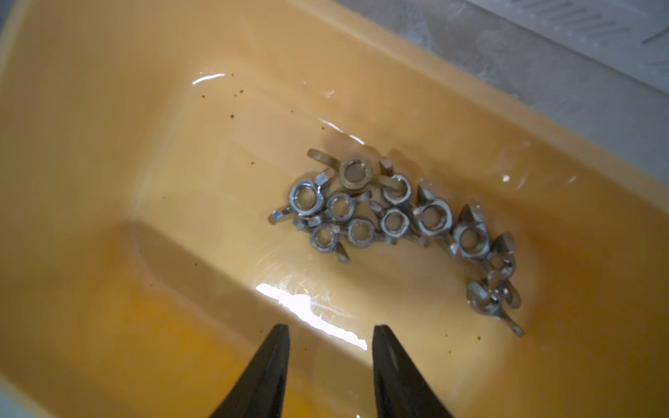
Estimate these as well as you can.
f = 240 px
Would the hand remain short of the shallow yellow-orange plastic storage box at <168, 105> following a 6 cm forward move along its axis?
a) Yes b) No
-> a
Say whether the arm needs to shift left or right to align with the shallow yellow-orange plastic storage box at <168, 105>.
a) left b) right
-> a
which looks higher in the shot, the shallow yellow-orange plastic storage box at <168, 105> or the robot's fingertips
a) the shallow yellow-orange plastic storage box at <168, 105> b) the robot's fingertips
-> a
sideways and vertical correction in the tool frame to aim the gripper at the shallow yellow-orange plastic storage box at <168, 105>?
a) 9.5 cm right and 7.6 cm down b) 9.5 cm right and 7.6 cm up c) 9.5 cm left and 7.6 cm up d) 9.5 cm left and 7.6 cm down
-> c
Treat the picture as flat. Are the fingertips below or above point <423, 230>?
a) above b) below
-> b
